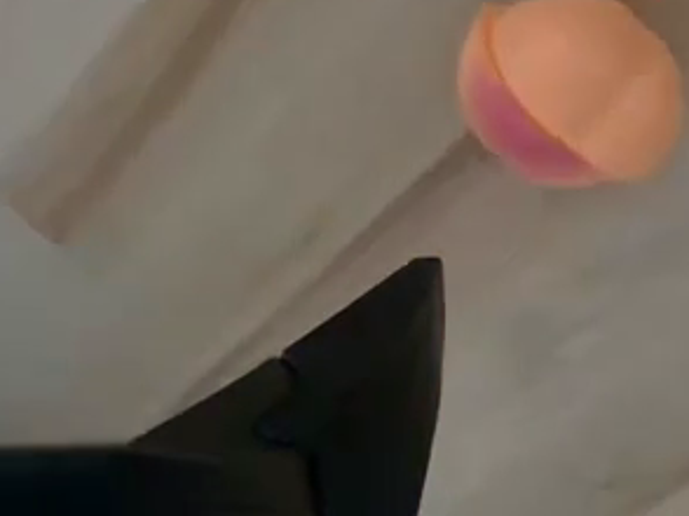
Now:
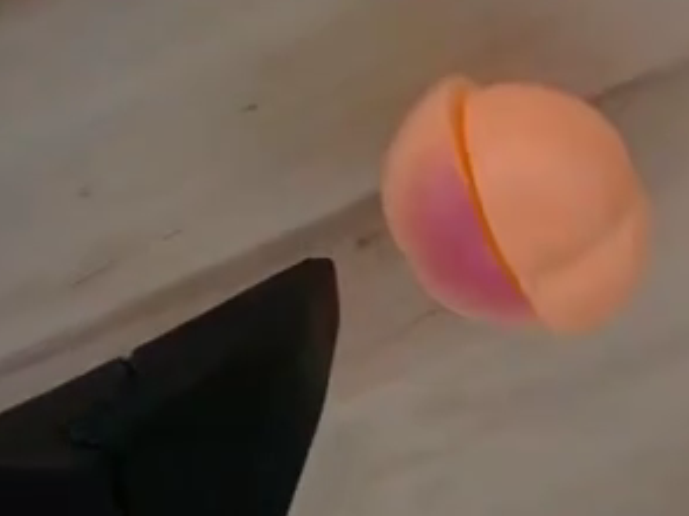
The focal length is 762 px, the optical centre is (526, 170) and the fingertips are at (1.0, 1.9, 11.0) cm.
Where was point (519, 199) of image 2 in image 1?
[544, 82]
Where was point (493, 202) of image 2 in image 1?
[525, 91]
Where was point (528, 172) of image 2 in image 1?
[543, 61]
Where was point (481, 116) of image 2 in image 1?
[503, 30]
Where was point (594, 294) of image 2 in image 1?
[637, 140]
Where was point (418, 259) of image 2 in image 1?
[498, 152]
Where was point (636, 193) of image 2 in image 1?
[653, 49]
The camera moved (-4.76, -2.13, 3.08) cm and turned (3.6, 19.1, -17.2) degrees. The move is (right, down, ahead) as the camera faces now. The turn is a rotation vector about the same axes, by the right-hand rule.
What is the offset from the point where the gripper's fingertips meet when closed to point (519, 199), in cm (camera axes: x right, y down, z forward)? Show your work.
Same point in image 1: (544, 82)
Lens distortion: small
With the camera's turn undone = (544, 82) rotated by (-3.6, -19.1, 17.2) degrees = (306, 98)
Disparity in x = 306 - 519 = -213 px
Pixels from centre = 306 - 526 = -220 px
Depth = (focal length · move right - pixels from centre · move ahead) / disparity = (762 · (-4.76) - (-220) · 3.08) / (-213) = (-3627.12 - (-677.6)) / (-213) = -2949.52 / (-213) = 13.8 cm
Right of the camera = (x - centre x) · depth / focal length = (519 - 526) · 13.8 / 762 = -0.1 cm
Down from the camera = (y - centre y) · depth / focal length = (199 - 170) · 13.8 / 762 = 0.5 cm
From the fingertips = (right, down, depth) - fingertips = (-0.1, 0.5, 13.8) - (1.0, 1.9, 11.0) = (-1.1, -1.4, 2.8) cm
Would the fingertips close on that exact spot? no
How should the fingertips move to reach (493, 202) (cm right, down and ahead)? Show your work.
Same point in image 1: (525, 91)
Lens distortion: small
With the camera's turn undone = (525, 91) rotated by (-3.6, -19.1, 17.2) degrees = (284, 100)
Disparity in x = 284 - 493 = -209 px
Pixels from centre = 284 - 526 = -242 px
Depth = (focal length · move right - pixels from centre · move ahead) / disparity = (762 · (-4.76) - (-242) · 3.08) / (-209) = (-3627.12 - (-745.36)) / (-209) = -2881.76 / (-209) = 13.8 cm
Right of the camera = (x - centre x) · depth / focal length = (493 - 526) · 13.8 / 762 = -0.6 cm
Down from the camera = (y - centre y) · depth / focal length = (202 - 170) · 13.8 / 762 = 0.6 cm
From the fingertips = (right, down, depth) - fingertips = (-0.6, 0.6, 13.8) - (1.0, 1.9, 11.0) = (-1.6, -1.3, 2.8) cm
Would the fingertips close on that exact spot? no
